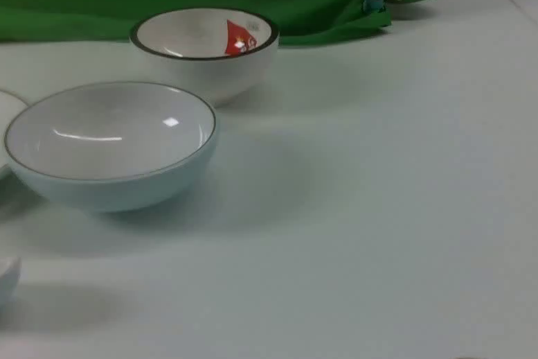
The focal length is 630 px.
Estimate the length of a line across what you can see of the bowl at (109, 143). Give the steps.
Actual size ≈ 12.3 cm
Edge pixels: (4, 147), (215, 147)
Size in the image = 215 - 4 = 211 px
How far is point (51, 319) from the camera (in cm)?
32.4
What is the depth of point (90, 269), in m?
0.353
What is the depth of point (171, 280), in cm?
34.6
